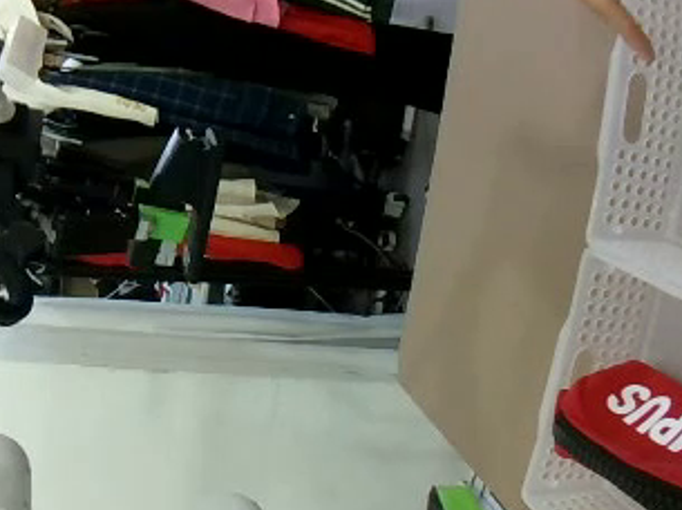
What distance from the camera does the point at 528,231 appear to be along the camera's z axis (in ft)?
2.649

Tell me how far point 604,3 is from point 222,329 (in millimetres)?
1865

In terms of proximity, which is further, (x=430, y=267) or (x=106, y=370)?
(x=106, y=370)

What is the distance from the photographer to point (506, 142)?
2.797 ft

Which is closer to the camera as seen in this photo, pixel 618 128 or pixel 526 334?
pixel 618 128

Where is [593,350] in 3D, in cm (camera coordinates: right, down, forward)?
(20.1, 7.3, 61.7)

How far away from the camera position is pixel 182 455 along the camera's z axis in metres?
1.975

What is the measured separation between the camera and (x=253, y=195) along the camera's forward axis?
2015 millimetres

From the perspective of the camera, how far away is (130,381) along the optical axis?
1.879m

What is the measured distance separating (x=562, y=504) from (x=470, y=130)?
1.510 feet

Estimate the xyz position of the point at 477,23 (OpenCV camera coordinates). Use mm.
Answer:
(166, -269, 921)

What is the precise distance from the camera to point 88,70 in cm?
182.8

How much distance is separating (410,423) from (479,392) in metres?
1.361

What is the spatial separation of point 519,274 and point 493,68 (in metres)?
0.238

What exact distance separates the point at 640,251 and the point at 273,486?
5.560 ft

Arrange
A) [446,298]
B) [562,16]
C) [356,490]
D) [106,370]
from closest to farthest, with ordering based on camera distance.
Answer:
[562,16], [446,298], [106,370], [356,490]

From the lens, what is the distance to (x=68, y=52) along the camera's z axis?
1845 mm

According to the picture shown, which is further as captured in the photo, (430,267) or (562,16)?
(430,267)

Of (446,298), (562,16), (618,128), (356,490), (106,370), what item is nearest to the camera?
(618,128)

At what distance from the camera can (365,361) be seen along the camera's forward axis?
86.24 inches

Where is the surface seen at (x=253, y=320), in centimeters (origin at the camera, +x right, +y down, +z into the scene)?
(-24.9, 18.9, 231.5)

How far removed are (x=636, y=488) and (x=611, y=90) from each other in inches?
11.04

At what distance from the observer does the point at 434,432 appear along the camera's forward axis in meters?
2.234
